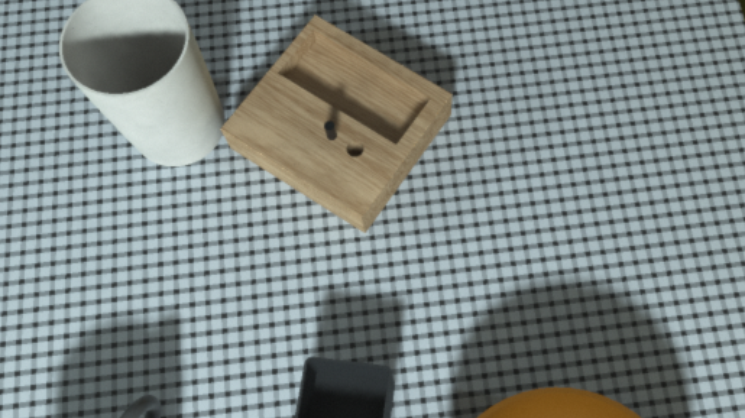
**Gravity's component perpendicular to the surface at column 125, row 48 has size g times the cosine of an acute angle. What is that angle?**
~87 deg

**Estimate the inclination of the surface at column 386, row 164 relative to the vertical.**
~89 deg

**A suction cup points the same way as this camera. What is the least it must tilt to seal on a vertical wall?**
~69 deg

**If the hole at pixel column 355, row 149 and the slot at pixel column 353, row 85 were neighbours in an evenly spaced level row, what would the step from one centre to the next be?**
~0.05 metres

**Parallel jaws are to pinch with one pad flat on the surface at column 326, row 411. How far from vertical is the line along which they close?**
~0 deg

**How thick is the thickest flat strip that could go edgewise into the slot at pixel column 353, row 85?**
~0.05 metres

